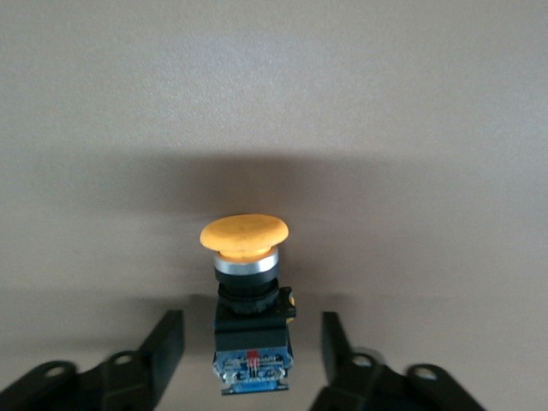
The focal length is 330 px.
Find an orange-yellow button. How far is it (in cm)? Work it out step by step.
Location: (242, 237)
Endpoints: (200, 238), (285, 238)
Size in pixels = 285 - 200 = 85 px
True size ≈ 3.7 cm
Distance from the camera = focal length * true size / size in pixels = 330 * 3.7 / 85 = 14.4 cm
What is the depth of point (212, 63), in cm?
14.9
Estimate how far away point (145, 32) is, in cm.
14.5
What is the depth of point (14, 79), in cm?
14.5
